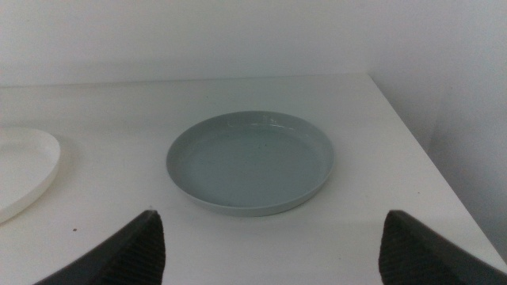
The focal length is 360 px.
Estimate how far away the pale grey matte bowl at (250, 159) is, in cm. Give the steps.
Physical span ≈ 17.9 cm
Edges: (166, 163), (333, 163)
Apparent span = 333 - 166 = 167 px
Distance from the camera = focal length * physical span / apparent span = 360 * 17.9 / 167 = 38.6 cm
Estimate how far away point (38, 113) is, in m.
0.523
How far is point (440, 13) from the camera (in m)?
0.574
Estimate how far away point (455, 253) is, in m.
0.087
